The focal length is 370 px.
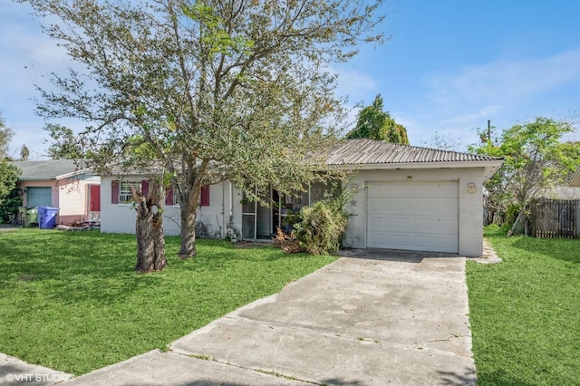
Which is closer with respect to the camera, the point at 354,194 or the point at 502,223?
the point at 354,194

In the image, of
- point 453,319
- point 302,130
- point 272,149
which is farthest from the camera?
point 302,130

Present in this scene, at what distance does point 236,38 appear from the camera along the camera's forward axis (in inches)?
301

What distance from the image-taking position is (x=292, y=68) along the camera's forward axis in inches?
361

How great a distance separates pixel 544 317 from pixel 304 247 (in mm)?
6313

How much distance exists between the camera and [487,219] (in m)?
19.4

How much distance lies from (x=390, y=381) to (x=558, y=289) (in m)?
5.04

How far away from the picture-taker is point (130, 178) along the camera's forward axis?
603 inches

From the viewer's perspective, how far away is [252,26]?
27.4 feet

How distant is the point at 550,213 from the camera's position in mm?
14586

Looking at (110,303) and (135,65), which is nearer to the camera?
(110,303)

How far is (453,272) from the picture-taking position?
8.22 meters

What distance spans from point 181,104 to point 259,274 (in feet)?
13.0

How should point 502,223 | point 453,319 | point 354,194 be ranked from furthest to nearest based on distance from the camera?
1. point 502,223
2. point 354,194
3. point 453,319

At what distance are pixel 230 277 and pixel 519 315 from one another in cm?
503

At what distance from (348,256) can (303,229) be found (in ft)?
4.86

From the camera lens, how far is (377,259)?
9.76 m

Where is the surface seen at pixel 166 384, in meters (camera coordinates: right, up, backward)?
(-1.11, -1.72, -3.30)

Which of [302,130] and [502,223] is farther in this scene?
[502,223]

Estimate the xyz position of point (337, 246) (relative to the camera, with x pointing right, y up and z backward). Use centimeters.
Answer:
(142, -161, -1102)

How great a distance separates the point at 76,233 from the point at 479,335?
52.8ft

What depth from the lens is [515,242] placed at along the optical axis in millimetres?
13180

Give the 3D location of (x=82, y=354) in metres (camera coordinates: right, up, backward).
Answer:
(-2.19, -1.71, -3.91)
